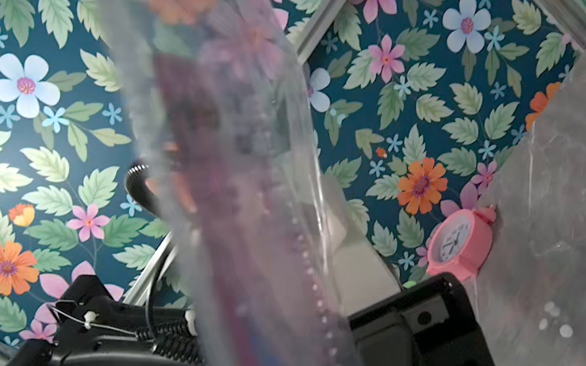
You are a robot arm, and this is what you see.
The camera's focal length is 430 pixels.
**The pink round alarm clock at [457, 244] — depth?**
61.9 centimetres

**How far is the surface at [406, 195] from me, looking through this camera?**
77.9 centimetres

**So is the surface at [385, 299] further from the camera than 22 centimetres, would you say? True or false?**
false

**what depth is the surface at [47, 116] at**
74.7 centimetres

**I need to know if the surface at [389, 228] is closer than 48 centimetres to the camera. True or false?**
false

